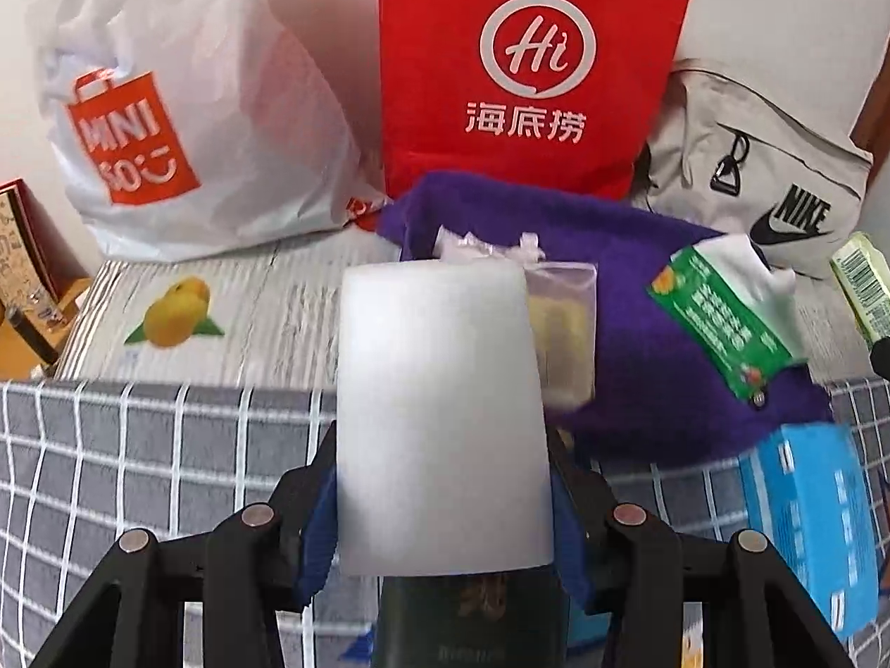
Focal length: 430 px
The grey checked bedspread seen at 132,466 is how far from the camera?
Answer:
~21 cm
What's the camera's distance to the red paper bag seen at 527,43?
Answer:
~26 cm
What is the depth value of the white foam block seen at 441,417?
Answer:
~10 cm
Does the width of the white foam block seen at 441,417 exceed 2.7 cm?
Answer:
yes
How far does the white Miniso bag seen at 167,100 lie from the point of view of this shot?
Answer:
~18 cm
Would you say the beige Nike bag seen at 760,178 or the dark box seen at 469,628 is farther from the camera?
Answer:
the beige Nike bag
